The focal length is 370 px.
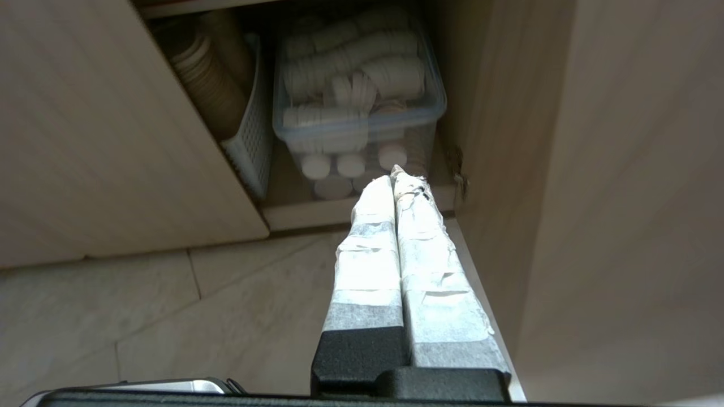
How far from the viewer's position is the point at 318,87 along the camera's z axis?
0.73 meters

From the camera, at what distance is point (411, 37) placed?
30.30 inches

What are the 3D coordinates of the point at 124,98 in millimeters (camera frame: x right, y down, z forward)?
(-317, -139, 475)

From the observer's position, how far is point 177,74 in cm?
46.7

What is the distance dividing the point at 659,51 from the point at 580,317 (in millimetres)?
274

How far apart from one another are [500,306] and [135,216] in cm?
69.6

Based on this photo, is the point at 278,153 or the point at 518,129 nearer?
the point at 518,129

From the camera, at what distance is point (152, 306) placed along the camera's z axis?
792 millimetres

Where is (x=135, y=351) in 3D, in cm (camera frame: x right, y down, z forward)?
(-46.8, 30.3, 73.6)

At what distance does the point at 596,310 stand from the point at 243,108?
661 mm

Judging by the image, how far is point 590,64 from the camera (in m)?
0.29

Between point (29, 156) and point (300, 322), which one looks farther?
point (300, 322)

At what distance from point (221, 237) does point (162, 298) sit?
0.639 ft

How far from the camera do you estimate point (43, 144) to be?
0.53m

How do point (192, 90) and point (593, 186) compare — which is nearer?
point (593, 186)

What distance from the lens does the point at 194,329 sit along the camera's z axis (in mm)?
753

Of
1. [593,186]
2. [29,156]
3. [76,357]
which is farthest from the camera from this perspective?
[76,357]

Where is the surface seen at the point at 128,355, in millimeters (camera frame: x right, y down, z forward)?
(-481, 310, 733)

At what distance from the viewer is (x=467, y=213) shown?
703 mm

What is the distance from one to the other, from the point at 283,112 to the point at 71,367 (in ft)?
2.22

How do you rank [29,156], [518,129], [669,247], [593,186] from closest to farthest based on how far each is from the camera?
[669,247] → [593,186] → [518,129] → [29,156]

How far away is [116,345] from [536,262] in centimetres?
81.9

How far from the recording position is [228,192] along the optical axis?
66.1 cm
